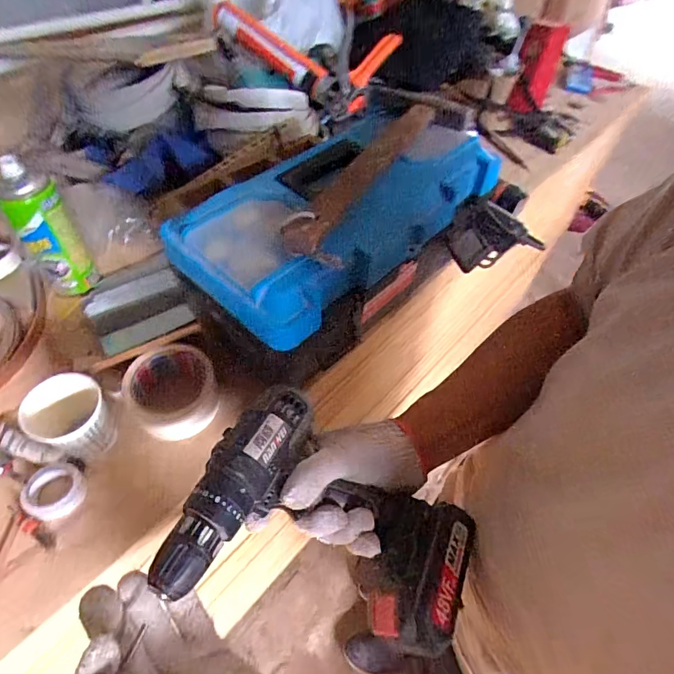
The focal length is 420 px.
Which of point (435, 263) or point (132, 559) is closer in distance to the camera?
point (132, 559)

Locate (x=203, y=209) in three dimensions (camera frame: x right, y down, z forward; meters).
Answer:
(-0.143, -0.137, 0.445)

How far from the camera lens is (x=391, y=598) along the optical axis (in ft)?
1.09

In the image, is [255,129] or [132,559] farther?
[255,129]

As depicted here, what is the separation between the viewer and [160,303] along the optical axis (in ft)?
1.92

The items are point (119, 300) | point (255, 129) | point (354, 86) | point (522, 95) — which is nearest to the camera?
point (119, 300)

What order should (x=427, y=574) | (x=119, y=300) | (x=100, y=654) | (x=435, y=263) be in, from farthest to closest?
(x=435, y=263)
(x=119, y=300)
(x=427, y=574)
(x=100, y=654)

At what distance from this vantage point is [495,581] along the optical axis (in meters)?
0.34

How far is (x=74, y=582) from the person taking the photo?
0.40m

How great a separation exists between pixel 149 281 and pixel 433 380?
0.85m

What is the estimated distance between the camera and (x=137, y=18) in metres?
1.06

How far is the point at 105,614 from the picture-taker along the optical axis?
271mm

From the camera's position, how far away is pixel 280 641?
4.036ft

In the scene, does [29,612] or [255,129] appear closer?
[29,612]

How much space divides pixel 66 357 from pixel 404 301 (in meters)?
0.46

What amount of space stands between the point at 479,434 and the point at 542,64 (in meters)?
1.01

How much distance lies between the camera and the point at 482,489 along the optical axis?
1.307 ft

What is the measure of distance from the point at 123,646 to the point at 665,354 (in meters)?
0.37

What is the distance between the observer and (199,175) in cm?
68.1

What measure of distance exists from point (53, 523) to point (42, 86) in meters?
0.73

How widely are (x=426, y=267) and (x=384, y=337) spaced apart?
0.406 ft

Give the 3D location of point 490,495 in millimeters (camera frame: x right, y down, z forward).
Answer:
(138, 143, 380)

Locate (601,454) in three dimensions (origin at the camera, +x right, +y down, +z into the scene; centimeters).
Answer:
(15.9, 7.1, 25.6)
